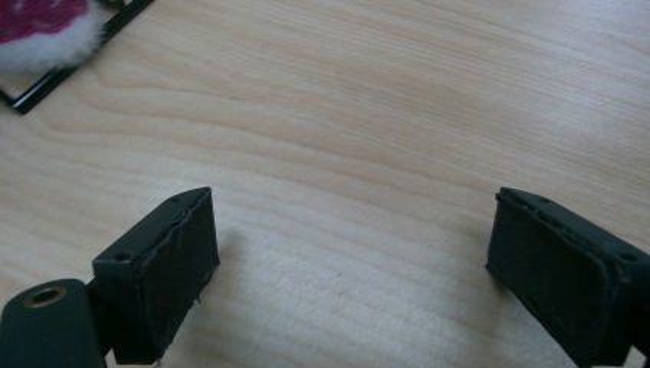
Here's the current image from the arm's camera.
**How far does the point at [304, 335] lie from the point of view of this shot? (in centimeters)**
Roughly 9.1 cm from the viewpoint.

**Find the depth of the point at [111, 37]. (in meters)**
Around 0.147 m.

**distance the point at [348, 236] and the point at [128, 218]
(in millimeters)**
71 mm or so.

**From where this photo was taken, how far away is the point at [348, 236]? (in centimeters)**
10.4 cm.

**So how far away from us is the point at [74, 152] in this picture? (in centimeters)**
The camera is 11.9 cm from the point at [74, 152].

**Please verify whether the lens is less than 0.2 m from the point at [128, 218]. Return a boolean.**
true

